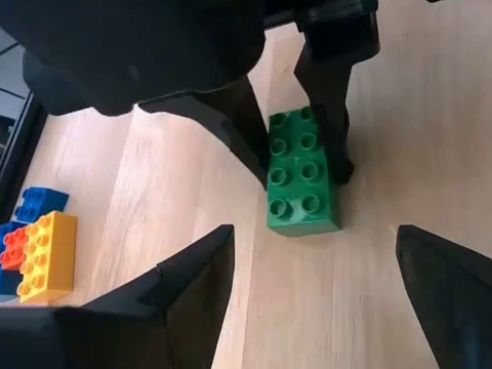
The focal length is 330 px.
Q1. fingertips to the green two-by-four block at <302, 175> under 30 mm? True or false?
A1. False

